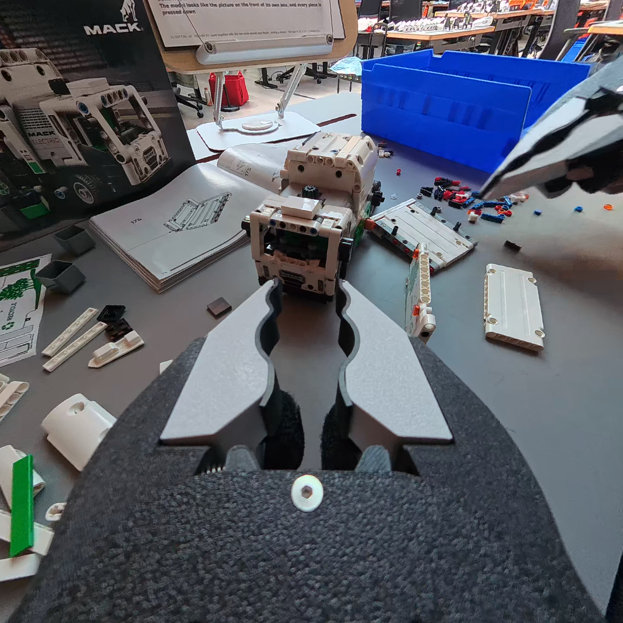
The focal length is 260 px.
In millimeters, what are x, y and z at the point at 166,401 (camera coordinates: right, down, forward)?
(-40, 25, 72)

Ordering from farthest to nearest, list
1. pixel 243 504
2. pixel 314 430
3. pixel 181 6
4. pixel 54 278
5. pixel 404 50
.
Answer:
1. pixel 404 50
2. pixel 181 6
3. pixel 54 278
4. pixel 314 430
5. pixel 243 504

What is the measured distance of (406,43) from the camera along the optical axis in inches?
98.22

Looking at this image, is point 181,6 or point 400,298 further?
point 181,6

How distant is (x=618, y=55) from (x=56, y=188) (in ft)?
10.732

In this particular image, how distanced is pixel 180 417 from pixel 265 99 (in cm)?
465.9

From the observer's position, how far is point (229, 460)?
5.8cm

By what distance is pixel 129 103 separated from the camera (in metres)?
0.304

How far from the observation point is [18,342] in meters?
0.212

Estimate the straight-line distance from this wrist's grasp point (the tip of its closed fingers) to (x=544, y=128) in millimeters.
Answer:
293

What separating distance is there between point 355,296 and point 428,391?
0.055m

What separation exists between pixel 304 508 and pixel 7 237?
42.5 centimetres

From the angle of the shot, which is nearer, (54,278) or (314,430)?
(314,430)

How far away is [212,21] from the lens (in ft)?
1.161

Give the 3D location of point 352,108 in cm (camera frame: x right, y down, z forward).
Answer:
(9.9, -49.0, 63.0)

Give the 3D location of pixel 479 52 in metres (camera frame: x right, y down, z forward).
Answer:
(2.182, -3.371, 3.396)

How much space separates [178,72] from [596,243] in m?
0.563

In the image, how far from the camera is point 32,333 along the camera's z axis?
0.218 metres

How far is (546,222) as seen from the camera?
0.310 meters

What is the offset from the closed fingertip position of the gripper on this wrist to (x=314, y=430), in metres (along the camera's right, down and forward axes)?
(0.002, 0.090, 0.014)

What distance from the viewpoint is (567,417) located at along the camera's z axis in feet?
0.556

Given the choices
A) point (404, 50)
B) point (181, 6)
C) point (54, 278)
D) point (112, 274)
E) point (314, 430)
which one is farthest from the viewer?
point (404, 50)

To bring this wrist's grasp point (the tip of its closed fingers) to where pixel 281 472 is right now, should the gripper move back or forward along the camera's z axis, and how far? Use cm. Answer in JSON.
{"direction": "back", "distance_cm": 10.0}

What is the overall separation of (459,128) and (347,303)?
43.8cm

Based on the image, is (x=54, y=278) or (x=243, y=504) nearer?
(x=243, y=504)

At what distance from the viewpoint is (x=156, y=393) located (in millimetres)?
74

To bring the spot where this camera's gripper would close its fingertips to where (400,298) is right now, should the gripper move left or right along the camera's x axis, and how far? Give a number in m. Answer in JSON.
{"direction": "right", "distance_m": 0.081}
